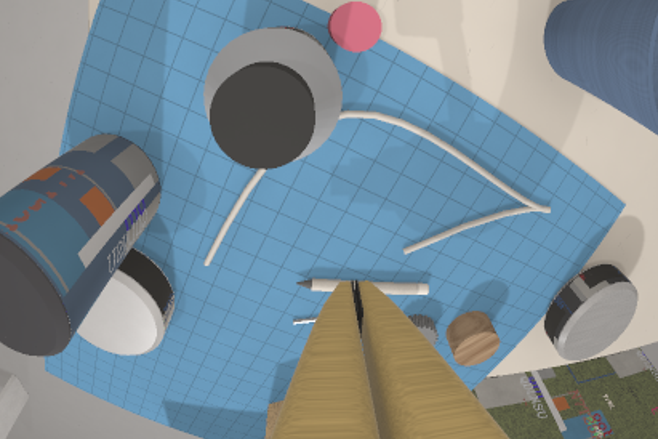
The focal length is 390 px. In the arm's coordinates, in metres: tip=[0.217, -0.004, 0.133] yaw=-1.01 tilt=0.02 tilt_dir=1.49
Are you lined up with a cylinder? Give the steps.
Cylinder: at (354, 26)
Where the gripper would land: (334, 173)
Error right in the image: about 0.007 m
Error up in the image: about 0.083 m
Image right, in the arm's axes = (cos(yaw), sin(yaw)) = (cos(-1.01), sin(-1.01)) = (0.532, -0.847)
Image up, in the arm's axes = (-sin(yaw), cos(yaw)) = (0.847, 0.532)
Move = error right * image right + error up * image up = 0.007 * (0.532, -0.847) + 0.083 * (0.847, 0.532) = (0.074, 0.038) m
New position = tip + move = (0.217, -0.004) + (0.074, 0.038) = (0.291, 0.034) m
Length of the move = sqrt(0.074^2 + 0.038^2) = 0.083 m
Lined up (within 0.02 m)? 0.083 >= 0.02, so no
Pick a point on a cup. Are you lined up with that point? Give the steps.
Cup: at (621, 55)
Where the gripper would land: (334, 173)
Error right in the image: about 0.116 m
Error up in the image: about 0.083 m
Image right, in the arm's axes = (cos(yaw), sin(yaw)) = (cos(-1.01), sin(-1.01)) = (0.532, -0.847)
Image up, in the arm's axes = (-sin(yaw), cos(yaw)) = (0.847, 0.532)
Move = error right * image right + error up * image up = 0.116 * (0.532, -0.847) + 0.083 * (0.847, 0.532) = (0.132, -0.054) m
New position = tip + move = (0.217, -0.004) + (0.132, -0.054) = (0.349, -0.058) m
Length of the move = sqrt(0.132^2 + (-0.054)^2) = 0.143 m
Lined up (within 0.02 m)? 0.143 >= 0.02, so no
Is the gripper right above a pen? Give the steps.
Pen: at (383, 285)
Where the gripper would land: (334, 173)
Error right in the image: about 0.033 m
Error up in the image: about -0.077 m
Image right, in the arm's axes = (cos(yaw), sin(yaw)) = (cos(-1.01), sin(-1.01)) = (0.532, -0.847)
Image up, in the arm's axes = (-sin(yaw), cos(yaw)) = (0.847, 0.532)
Move = error right * image right + error up * image up = 0.033 * (0.532, -0.847) + (-0.077) * (0.847, 0.532) = (-0.048, -0.069) m
New position = tip + move = (0.217, -0.004) + (-0.048, -0.069) = (0.169, -0.073) m
Length of the move = sqrt((-0.048)^2 + (-0.069)^2) = 0.084 m
Lined up (within 0.02 m)? 0.084 >= 0.02, so no
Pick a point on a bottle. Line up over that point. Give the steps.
Bottle: at (272, 98)
Where the gripper would land: (334, 173)
Error right in the image: about -0.023 m
Error up in the image: about 0.064 m
Image right, in the arm's axes = (cos(yaw), sin(yaw)) = (cos(-1.01), sin(-1.01)) = (0.532, -0.847)
Image up, in the arm's axes = (-sin(yaw), cos(yaw)) = (0.847, 0.532)
Move = error right * image right + error up * image up = -0.023 * (0.532, -0.847) + 0.064 * (0.847, 0.532) = (0.042, 0.054) m
New position = tip + move = (0.217, -0.004) + (0.042, 0.054) = (0.259, 0.050) m
Length of the move = sqrt(0.042^2 + 0.054^2) = 0.068 m
Lined up to begin with (within 0.02 m)? 0.068 >= 0.02, so no
